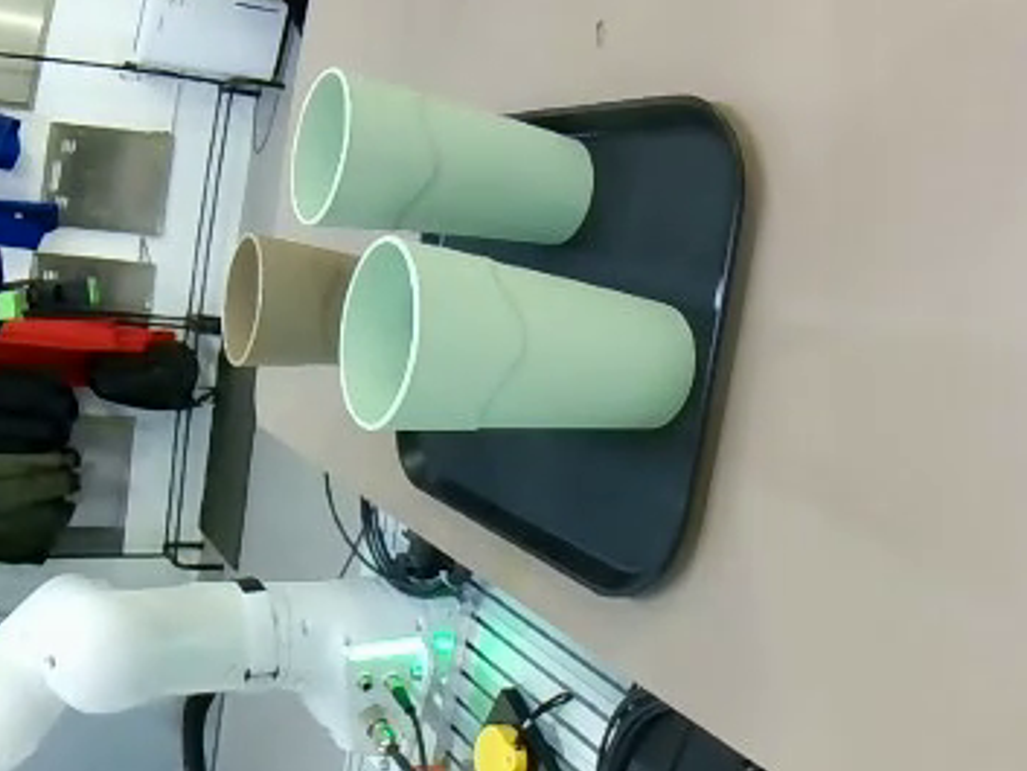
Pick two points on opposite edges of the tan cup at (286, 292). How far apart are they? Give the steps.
Actual size ≈ 7.9 cm
Endpoints: (273, 366), (295, 243)
Size in the image = √((295 − 273)² + (366 − 243)²) = 125 px
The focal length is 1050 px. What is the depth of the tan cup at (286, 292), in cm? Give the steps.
Distance from the camera = focal length × actual size ÷ size in the image = 1050 × 7.9 ÷ 125 = 66.4 cm
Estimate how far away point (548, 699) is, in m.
0.865
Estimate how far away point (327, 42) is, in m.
0.983
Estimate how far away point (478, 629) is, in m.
1.007
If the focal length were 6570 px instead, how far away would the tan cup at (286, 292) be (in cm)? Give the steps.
Distance from the camera = focal length × actual size ÷ size in the image = 6570 × 7.9 ÷ 125 = 415.2 cm
